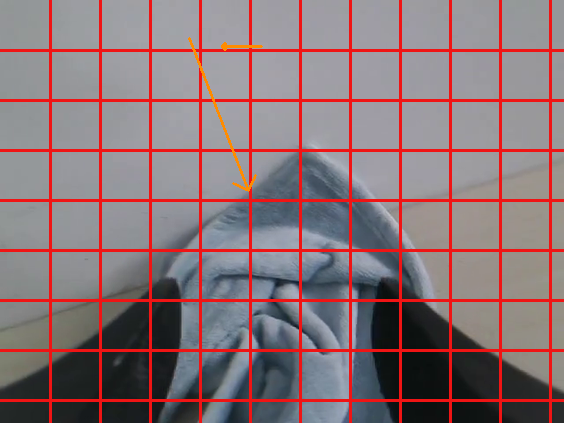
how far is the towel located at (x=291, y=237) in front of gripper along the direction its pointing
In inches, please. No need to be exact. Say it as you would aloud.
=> Twelve inches.
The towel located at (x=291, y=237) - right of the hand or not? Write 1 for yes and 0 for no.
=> 1
